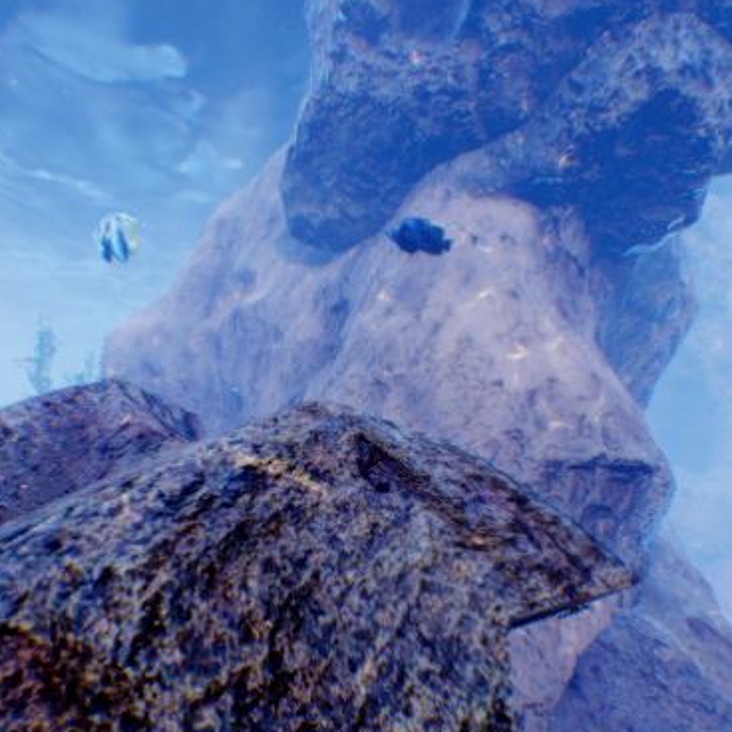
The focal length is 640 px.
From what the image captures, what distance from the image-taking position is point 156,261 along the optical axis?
29.3 meters

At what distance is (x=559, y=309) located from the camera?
7943mm

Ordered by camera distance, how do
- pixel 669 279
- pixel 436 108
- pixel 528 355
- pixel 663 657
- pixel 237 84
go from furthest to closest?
pixel 237 84, pixel 669 279, pixel 436 108, pixel 528 355, pixel 663 657

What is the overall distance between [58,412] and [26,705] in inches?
116

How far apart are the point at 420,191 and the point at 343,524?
7.91m

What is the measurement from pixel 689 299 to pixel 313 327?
22.1 feet

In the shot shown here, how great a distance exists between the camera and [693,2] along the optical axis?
7.60 metres

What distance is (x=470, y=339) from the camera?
7103mm

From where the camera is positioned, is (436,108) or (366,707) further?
(436,108)

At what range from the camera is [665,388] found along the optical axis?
23.3 meters

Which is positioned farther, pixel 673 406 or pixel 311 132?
pixel 673 406

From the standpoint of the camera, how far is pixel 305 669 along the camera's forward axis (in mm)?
1314

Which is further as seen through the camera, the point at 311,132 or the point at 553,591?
the point at 311,132

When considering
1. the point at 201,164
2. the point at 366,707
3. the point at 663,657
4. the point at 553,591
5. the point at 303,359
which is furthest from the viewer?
the point at 201,164

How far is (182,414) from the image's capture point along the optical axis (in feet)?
17.5

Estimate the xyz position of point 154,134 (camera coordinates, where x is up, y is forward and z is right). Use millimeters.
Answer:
(5746, 16988, -5438)

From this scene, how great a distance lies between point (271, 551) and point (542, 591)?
35.6 inches

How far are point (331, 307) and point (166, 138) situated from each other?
10.1 metres

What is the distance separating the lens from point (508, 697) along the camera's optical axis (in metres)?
1.48

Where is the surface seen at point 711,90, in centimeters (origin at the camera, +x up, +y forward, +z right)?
(293, 770, 375)

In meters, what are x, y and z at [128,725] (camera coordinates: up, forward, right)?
(-0.68, 1.10, -0.45)

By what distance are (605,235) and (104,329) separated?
1819 inches

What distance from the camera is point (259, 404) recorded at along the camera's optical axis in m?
9.88
